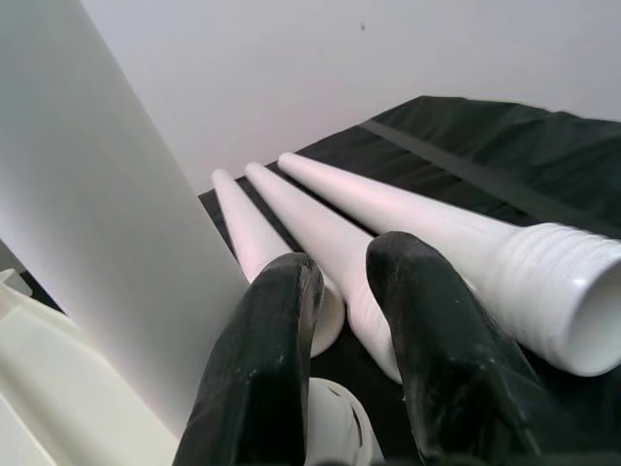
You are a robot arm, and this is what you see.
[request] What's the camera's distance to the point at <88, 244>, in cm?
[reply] 6.4
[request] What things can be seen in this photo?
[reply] There are several white tubes, two black gripper fingers, a black covering, a pale wall, a large light grey panel or post, and part of a white tray-like object.
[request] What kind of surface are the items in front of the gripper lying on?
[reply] A black, fabric-like surface
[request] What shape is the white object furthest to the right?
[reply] It is a long, hollow cylinder with a wider, ridged section at its open end.
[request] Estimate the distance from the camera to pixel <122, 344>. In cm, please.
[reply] 7.1
